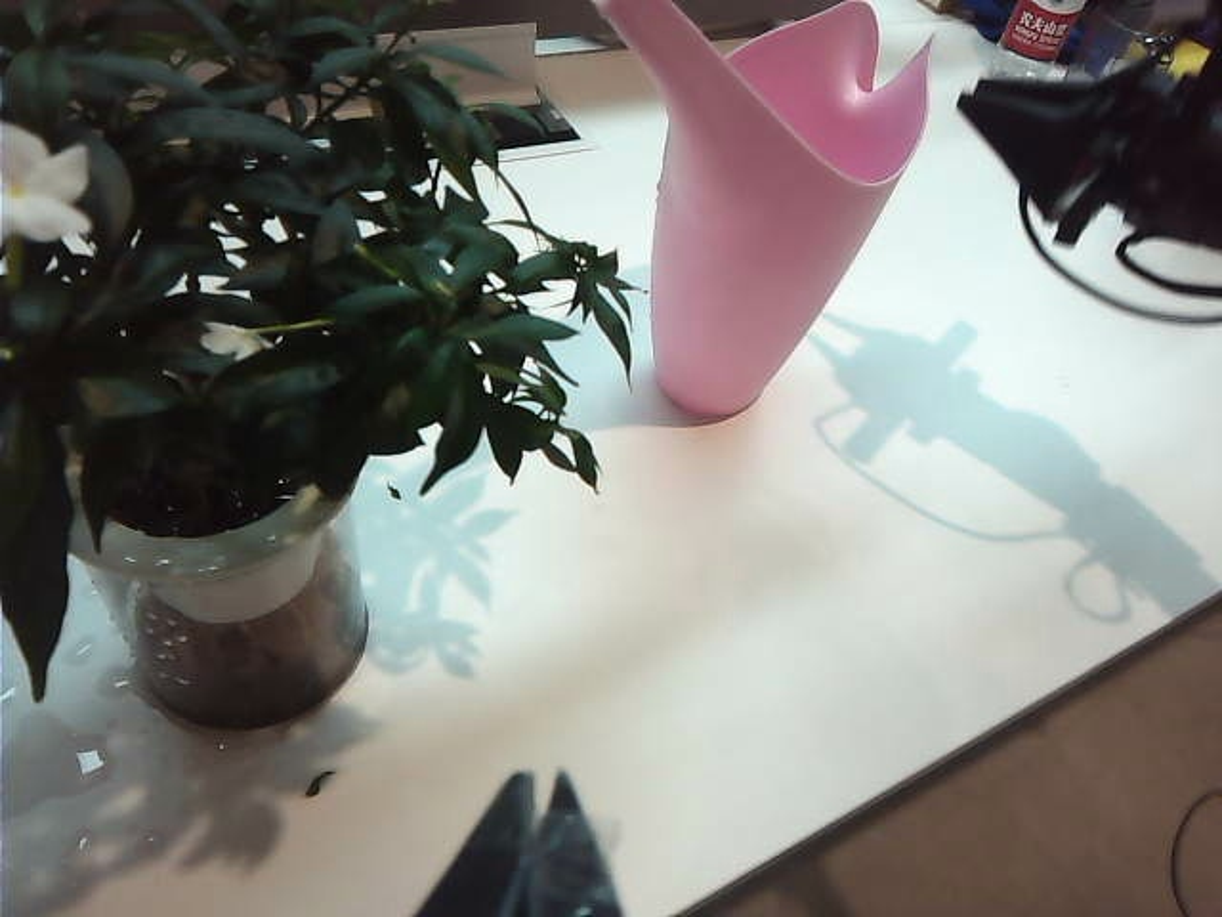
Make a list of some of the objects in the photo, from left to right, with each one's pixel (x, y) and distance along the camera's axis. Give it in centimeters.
1. potted green plant: [256, 253], 19.9 cm
2. pink watering can: [783, 153], 38.8 cm

